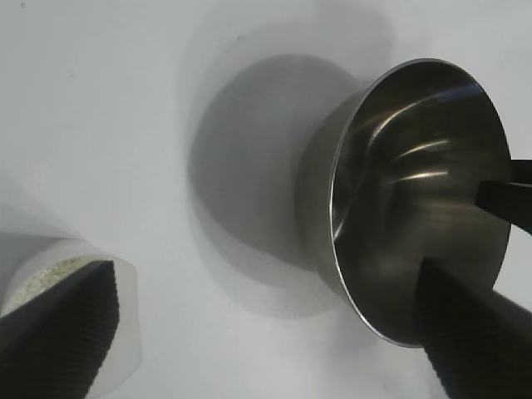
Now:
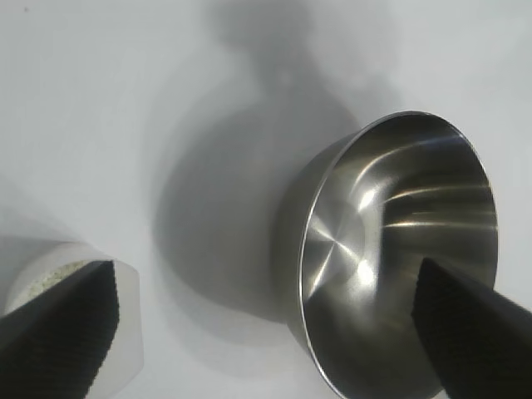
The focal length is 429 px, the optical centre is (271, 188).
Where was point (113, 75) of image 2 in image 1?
[111, 70]
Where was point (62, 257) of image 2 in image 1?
[60, 253]
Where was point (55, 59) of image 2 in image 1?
[52, 53]
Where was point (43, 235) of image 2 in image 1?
[41, 232]
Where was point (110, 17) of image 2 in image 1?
[108, 12]
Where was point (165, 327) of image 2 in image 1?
[164, 324]
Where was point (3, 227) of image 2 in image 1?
[0, 223]
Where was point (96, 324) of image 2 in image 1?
on the gripper
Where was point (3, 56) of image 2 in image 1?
[0, 50]
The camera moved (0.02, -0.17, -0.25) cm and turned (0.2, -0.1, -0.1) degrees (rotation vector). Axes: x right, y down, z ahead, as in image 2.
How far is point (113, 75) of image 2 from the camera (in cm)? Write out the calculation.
Match in image 1: (111, 70)
Lens distortion: small
With the camera's turn undone = (111, 70) rotated by (-0.2, 0.1, 0.1) degrees = (112, 71)
Shift in y = 71 - 75 = -4 px, too small to triangulate
Depth by eye ~ 29.7 cm
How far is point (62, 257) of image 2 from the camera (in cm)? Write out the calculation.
Match in image 1: (60, 253)
Lens distortion: small
With the camera's turn undone = (60, 253) rotated by (-0.2, 0.1, 0.1) degrees = (61, 254)
Shift in y = 254 - 257 = -3 px, too small to triangulate
Depth by eye ~ 25.3 cm
